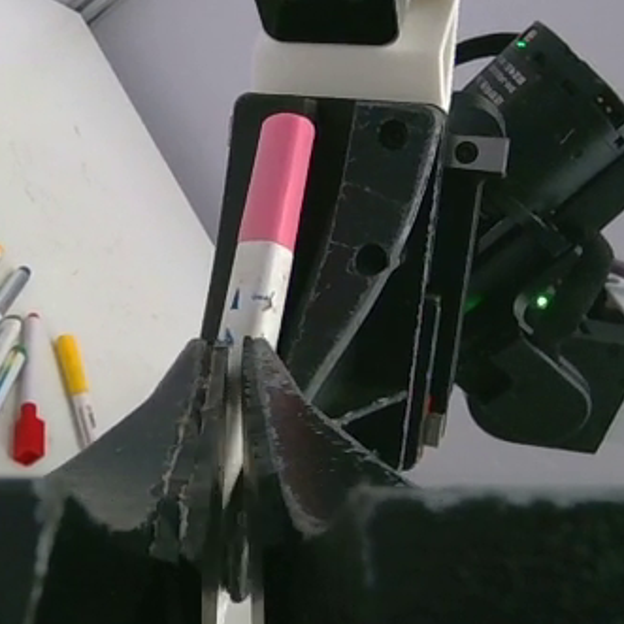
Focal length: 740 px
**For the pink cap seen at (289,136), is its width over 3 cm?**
no

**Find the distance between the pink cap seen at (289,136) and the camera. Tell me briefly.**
The pink cap seen at (289,136) is at a depth of 16.4 cm.

